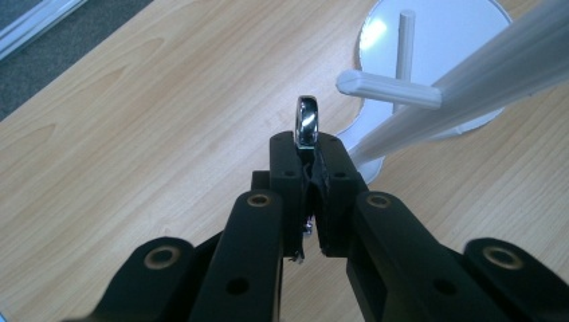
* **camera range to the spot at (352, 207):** 3.4 inches
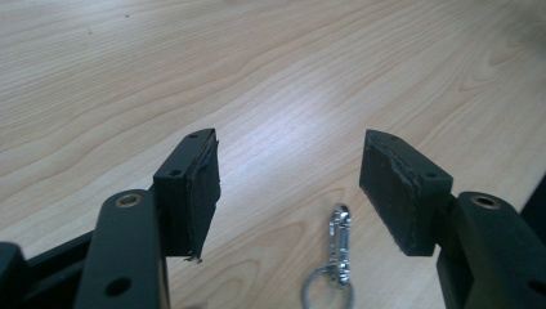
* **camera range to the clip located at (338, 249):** 6.4 inches
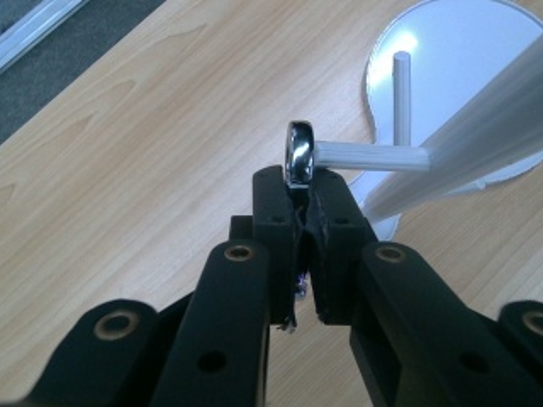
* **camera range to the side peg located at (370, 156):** 4.1 inches
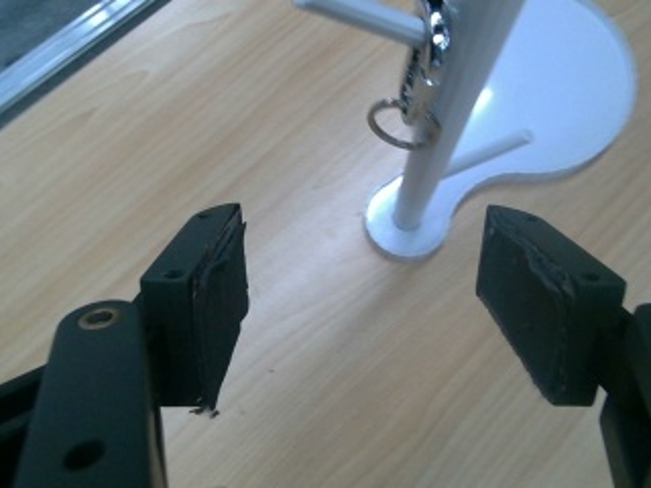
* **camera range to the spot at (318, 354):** 11.7 inches
